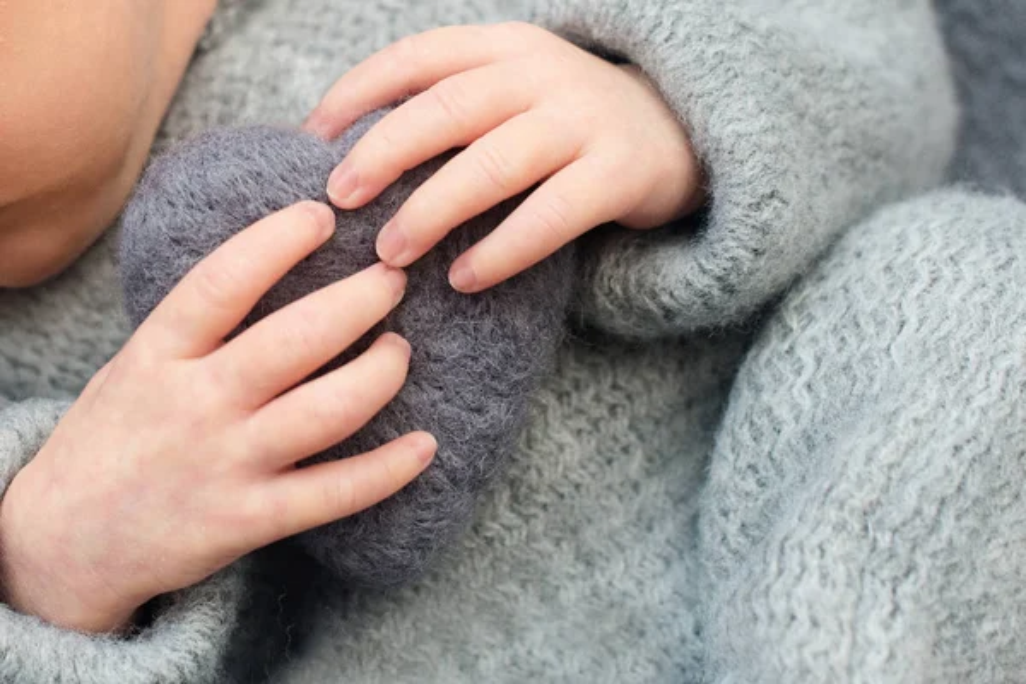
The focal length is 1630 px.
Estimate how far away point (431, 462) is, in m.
0.238
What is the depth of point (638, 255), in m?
0.265
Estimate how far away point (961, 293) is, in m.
0.246
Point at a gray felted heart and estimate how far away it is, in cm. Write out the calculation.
Location: (433, 318)
Edge pixels: (190, 141), (498, 472)
Size in the image = √((498 − 190)² + (472 − 141)²) = 452 px
Actual size ≈ 6.6 cm
Distance from the camera = focal length × actual size / size in the image = 1630 × 6.6 / 452 = 23.8 cm
